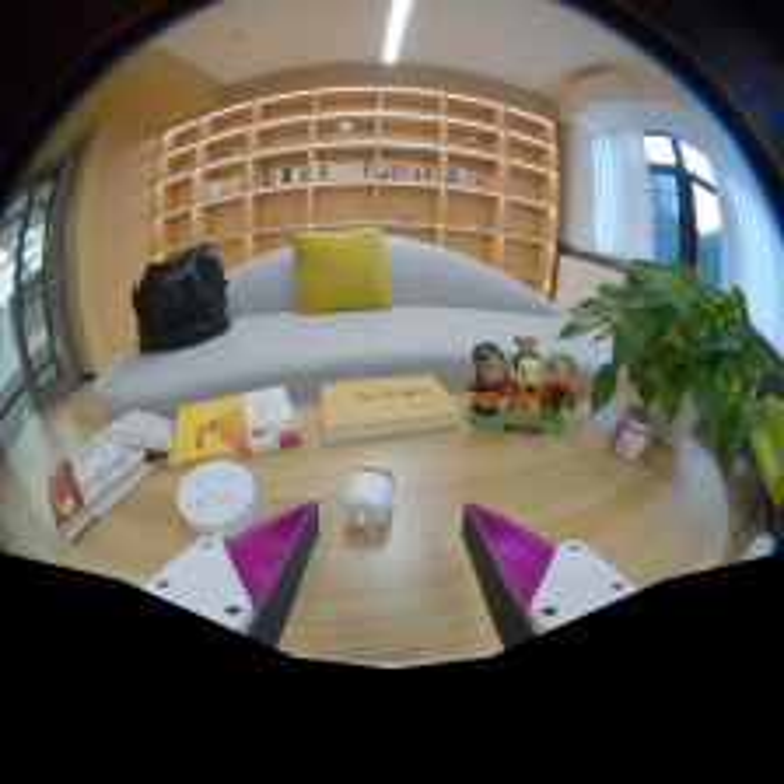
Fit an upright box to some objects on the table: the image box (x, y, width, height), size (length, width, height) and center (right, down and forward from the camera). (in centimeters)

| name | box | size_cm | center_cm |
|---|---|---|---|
| round white power strip | [178, 458, 81, 81] | [9.7, 9.5, 3.1] | [-19.3, 12.5, 28.7] |

